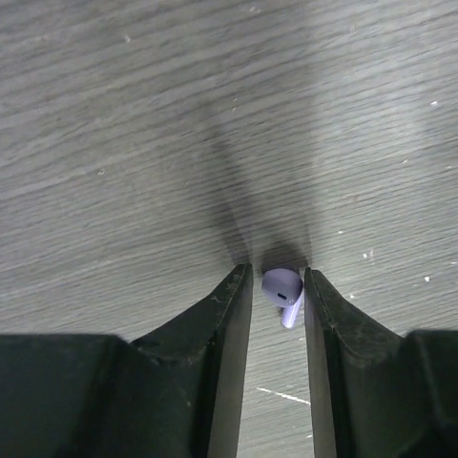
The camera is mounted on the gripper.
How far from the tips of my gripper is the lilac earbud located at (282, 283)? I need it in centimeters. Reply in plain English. Distance from the claw tips to the lilac earbud located at (282, 283) is estimated at 0.5 centimeters.
